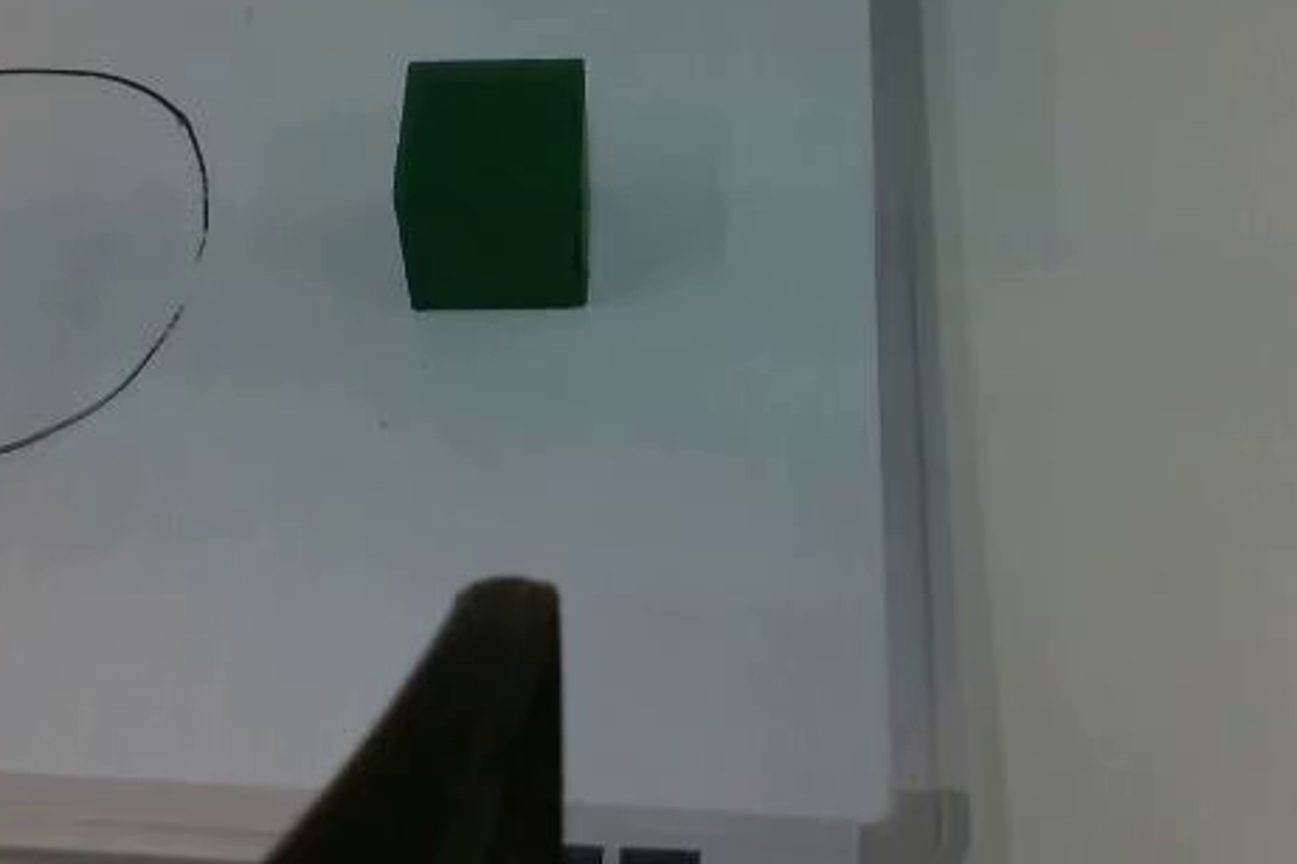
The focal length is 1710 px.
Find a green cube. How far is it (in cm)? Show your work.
Position in the image: (488, 187)
Opposite edges: (490, 60), (490, 308)
Size in the image = 308 - 60 = 248 px
True size ≈ 6.7 cm
Depth = focal length * true size / size in the image = 1710 * 6.7 / 248 = 46.2 cm
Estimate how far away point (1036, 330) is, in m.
0.46
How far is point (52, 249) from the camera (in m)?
0.49
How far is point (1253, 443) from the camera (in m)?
0.44
